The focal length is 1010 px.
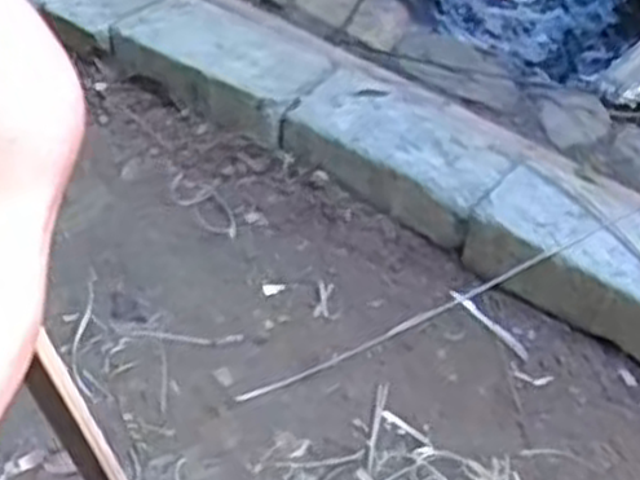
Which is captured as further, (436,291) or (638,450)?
(436,291)

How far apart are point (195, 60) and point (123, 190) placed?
0.151 m

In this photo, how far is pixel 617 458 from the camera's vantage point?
77.7cm

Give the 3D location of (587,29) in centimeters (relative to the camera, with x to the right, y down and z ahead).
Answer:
(33.7, -26.6, 125.3)

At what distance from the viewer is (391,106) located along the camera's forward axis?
0.969 metres

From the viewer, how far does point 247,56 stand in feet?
3.254

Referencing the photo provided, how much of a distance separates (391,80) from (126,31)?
26.9cm

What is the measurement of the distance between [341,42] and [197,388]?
1.399 feet

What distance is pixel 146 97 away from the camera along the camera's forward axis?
3.357 feet

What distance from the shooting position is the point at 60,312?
0.829m

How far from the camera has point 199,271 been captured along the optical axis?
0.902 meters

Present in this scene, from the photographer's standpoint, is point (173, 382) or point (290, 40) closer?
point (173, 382)

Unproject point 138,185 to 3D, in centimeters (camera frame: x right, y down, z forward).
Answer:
(-16.8, -5.0, 95.5)

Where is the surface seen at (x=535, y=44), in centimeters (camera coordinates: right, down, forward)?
(27.2, -24.6, 125.6)

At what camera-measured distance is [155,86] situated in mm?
1025

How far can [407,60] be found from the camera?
3.436 feet

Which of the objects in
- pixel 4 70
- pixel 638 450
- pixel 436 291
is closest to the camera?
pixel 4 70

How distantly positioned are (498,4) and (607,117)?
334mm

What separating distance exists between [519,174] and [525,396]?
0.210 meters

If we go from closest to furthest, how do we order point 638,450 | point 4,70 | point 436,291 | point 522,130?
point 4,70, point 638,450, point 436,291, point 522,130

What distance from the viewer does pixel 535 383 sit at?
0.827m

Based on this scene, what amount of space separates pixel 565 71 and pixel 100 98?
56.6 centimetres

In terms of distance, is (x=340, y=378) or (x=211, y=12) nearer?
(x=340, y=378)
